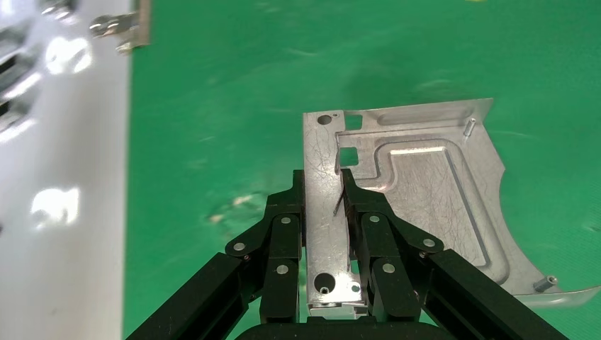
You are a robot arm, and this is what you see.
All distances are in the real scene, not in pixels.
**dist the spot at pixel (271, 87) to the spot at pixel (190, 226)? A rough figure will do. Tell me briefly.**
Estimated: 14 cm.

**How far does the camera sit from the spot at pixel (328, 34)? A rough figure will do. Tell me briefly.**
Around 28 cm.

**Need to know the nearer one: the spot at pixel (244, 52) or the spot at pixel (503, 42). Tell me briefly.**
Should be the spot at pixel (503, 42).

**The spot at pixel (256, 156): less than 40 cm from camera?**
Yes

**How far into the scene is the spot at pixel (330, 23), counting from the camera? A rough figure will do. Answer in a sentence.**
That's 28 cm.

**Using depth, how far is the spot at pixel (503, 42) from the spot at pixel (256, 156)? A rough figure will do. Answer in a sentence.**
It's about 21 cm.

